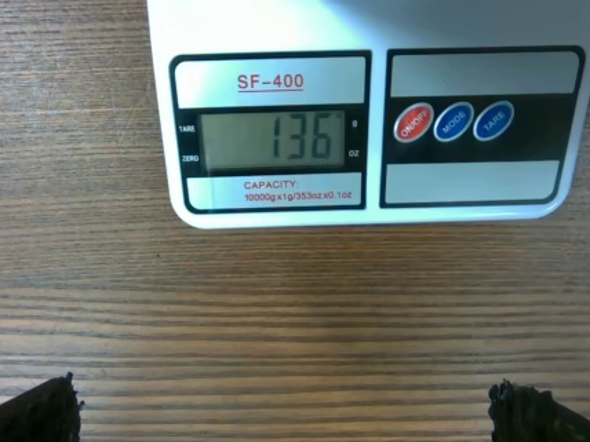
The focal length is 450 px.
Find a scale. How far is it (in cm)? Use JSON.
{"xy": [360, 110], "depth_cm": 15.6}
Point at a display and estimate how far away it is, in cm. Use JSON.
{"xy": [277, 139], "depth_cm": 16.0}
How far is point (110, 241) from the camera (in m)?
0.189
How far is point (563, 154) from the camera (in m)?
0.163
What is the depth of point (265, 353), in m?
0.204
